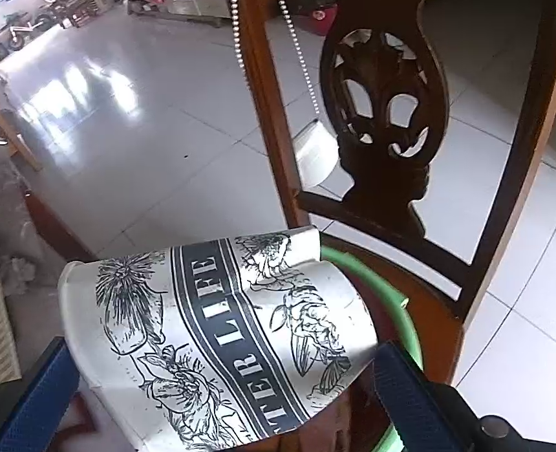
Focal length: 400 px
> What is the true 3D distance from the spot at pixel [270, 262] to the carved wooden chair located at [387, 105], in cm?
Estimated: 39.8 centimetres.
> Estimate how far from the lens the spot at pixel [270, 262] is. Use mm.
Depth: 117 millimetres.
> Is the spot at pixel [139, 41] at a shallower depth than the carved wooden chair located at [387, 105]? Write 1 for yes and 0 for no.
0
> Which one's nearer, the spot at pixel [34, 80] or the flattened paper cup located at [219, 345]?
The flattened paper cup located at [219, 345] is the nearer one.
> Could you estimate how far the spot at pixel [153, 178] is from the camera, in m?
It's about 1.652 metres away.
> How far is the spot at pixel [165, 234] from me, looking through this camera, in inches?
Roughly 56.0 inches.
